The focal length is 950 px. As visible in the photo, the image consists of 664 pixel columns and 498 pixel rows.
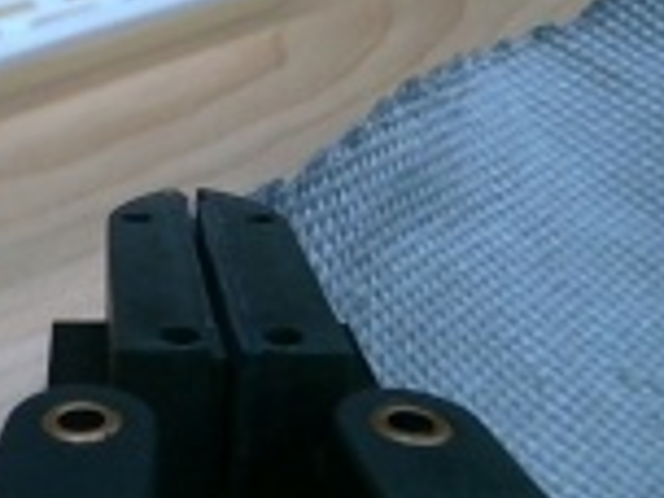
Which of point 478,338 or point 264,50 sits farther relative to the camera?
point 264,50

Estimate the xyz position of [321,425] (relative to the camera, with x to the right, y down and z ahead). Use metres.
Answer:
(-0.001, 0.015, 0.081)

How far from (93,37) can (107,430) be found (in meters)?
0.191

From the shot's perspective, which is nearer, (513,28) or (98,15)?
(98,15)

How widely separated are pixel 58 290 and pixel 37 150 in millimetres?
45

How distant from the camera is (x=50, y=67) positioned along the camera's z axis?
23.6cm

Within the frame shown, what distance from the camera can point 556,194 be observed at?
0.208 meters

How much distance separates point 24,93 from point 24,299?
6.9 centimetres

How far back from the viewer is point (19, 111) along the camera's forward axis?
229 millimetres

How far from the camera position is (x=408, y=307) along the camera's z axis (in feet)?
0.576

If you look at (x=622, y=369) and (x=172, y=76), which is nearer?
(x=622, y=369)

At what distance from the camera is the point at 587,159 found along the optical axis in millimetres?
214

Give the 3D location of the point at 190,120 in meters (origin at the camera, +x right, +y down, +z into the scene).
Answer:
(-0.037, -0.034, 0.248)

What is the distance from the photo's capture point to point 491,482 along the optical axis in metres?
0.069

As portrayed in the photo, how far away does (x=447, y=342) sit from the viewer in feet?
0.582

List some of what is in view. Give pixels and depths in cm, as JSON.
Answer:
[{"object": "cloth", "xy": [653, 264], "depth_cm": 21.5}]

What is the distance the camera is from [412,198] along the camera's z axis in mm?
184
